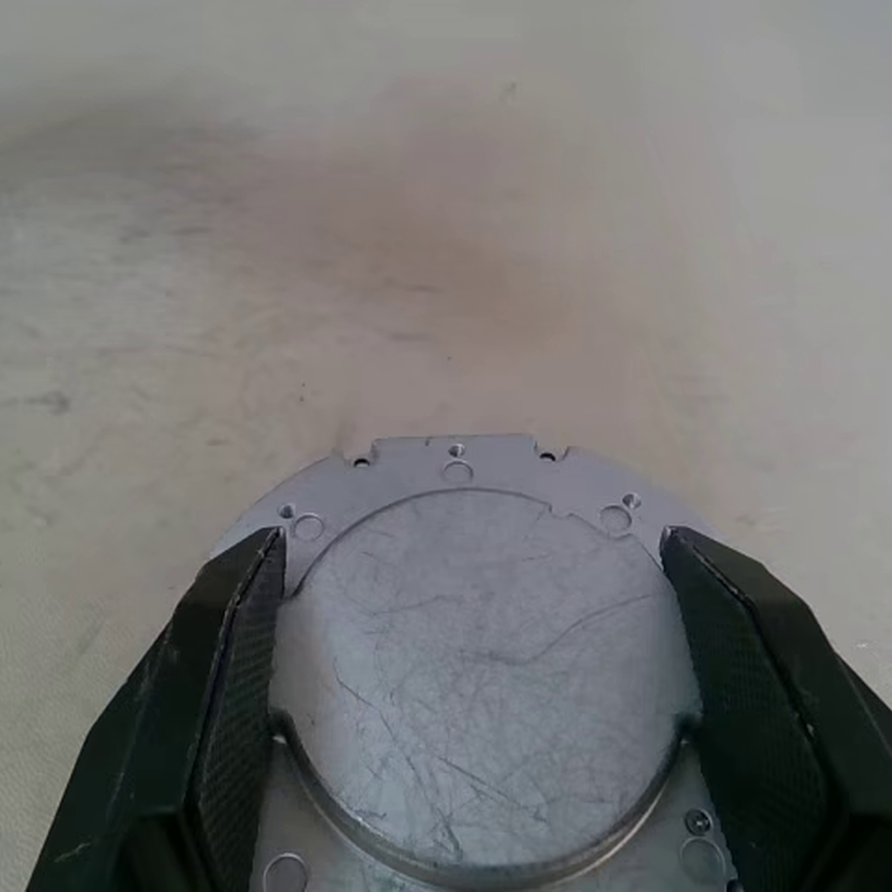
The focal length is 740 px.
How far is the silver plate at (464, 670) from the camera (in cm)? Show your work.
True size ≈ 5.3 cm
Edges: (272, 686), (687, 653)
Size in the image = √((687 − 272)² + (686 − 653)²) = 416 px
Depth = focal length × true size ÷ size in the image = 740 × 5.3 ÷ 416 = 9.4 cm
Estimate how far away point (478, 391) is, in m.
0.16
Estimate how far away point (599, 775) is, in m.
0.08
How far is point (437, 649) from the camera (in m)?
0.10
